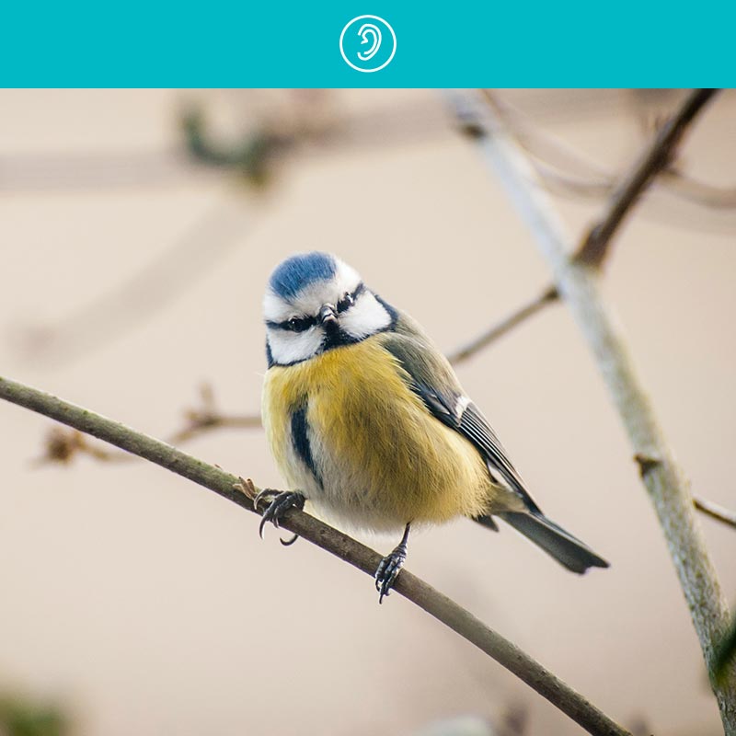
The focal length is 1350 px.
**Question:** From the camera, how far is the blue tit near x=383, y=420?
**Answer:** 30.5cm

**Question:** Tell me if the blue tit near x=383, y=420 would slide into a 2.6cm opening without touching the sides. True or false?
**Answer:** False

